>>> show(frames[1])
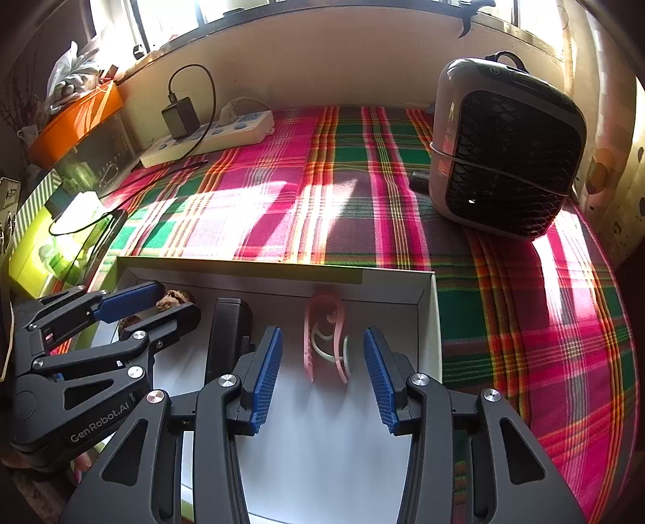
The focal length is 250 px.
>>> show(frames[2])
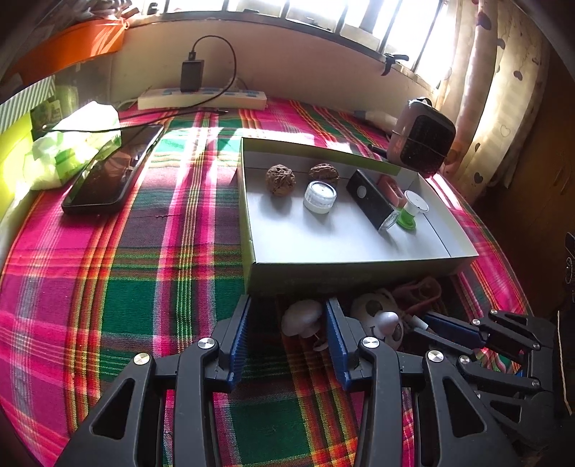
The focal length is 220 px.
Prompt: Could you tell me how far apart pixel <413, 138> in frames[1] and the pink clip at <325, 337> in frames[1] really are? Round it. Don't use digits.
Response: eleven inches

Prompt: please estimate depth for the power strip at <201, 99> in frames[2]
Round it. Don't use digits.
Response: thirteen inches

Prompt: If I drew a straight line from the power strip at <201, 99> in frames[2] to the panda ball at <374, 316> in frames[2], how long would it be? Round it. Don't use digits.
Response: seventeen inches

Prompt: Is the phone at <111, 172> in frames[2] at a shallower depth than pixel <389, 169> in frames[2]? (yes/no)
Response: yes

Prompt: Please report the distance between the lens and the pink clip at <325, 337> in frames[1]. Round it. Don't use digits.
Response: five inches

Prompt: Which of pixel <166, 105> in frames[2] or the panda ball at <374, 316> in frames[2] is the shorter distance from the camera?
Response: the panda ball at <374, 316> in frames[2]

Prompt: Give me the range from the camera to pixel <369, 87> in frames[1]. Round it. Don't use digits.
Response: thirteen inches

